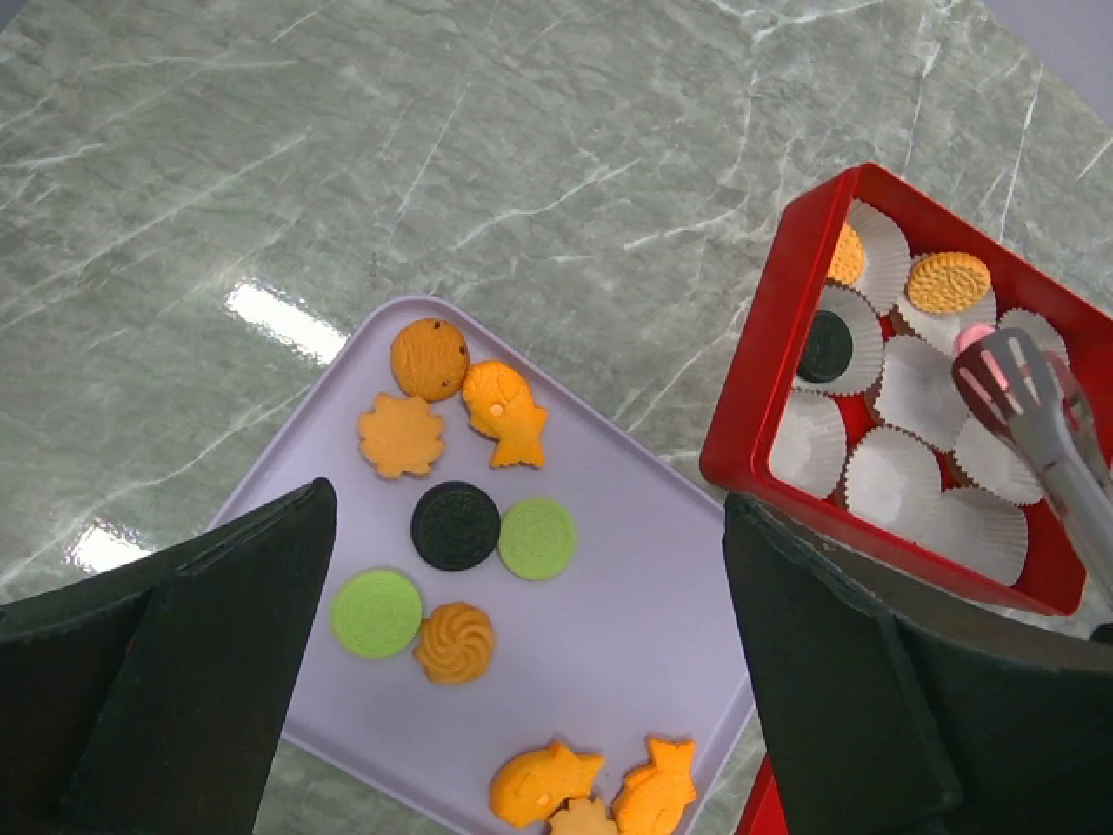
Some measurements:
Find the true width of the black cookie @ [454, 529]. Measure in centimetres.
5 cm.
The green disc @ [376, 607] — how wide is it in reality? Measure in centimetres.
4 cm.
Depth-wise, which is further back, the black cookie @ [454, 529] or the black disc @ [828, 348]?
The black disc.
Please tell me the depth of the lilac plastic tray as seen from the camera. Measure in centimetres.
38 cm.
